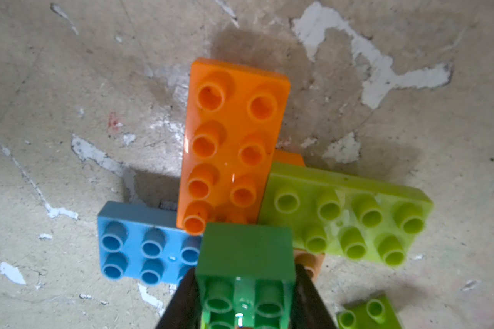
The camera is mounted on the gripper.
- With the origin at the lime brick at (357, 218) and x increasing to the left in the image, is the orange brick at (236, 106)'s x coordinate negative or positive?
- positive
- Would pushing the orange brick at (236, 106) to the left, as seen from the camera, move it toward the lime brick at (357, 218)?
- no
